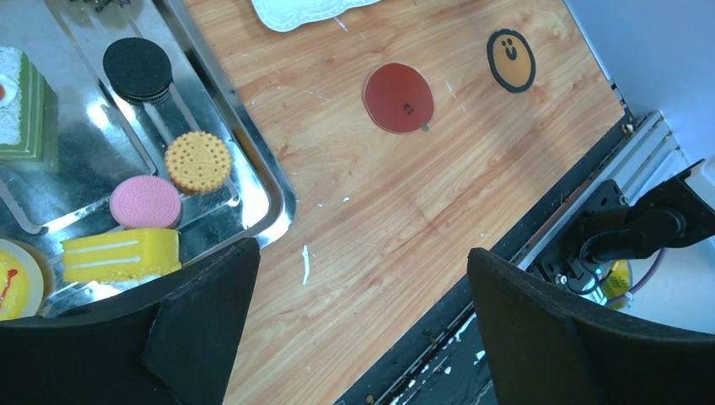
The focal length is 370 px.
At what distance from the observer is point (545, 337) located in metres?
0.08

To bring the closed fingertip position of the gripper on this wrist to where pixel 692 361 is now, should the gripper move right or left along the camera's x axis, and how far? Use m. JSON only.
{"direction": "right", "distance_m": 0.044}

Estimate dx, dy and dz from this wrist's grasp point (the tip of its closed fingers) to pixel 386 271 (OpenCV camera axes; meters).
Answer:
(0.022, 0.044, 0.201)

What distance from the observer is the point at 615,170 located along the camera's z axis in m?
0.53

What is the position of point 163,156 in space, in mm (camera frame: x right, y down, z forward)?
(-159, -39, 286)

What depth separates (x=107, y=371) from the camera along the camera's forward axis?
6.3 cm

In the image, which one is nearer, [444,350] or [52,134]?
[52,134]

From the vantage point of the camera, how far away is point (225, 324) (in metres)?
0.12

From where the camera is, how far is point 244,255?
13.1 cm

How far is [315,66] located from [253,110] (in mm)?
80

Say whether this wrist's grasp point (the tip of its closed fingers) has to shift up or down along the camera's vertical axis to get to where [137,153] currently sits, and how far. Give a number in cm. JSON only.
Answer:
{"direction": "up", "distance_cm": 6.0}

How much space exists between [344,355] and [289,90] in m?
0.25

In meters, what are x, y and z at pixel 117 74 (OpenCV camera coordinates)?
(-0.185, -0.099, 0.270)

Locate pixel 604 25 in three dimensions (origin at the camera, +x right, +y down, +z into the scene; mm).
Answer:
(402, -301, 600)

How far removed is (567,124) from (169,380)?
551 mm

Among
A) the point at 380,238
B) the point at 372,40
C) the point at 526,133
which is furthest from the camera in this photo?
the point at 526,133

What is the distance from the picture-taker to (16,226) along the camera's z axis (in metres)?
0.24

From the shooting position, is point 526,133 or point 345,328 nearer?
point 345,328

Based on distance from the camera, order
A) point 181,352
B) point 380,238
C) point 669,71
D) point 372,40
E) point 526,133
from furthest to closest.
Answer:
point 669,71
point 526,133
point 372,40
point 380,238
point 181,352

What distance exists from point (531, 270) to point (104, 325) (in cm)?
44.2

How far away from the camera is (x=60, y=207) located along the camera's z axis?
9.99 inches

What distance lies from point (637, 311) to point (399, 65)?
0.46 meters

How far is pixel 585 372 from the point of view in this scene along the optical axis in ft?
0.23

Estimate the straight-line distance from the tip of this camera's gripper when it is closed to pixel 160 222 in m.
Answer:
0.19

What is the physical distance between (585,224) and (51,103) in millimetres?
549

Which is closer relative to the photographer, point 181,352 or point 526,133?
point 181,352

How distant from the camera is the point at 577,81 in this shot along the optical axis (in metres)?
0.53
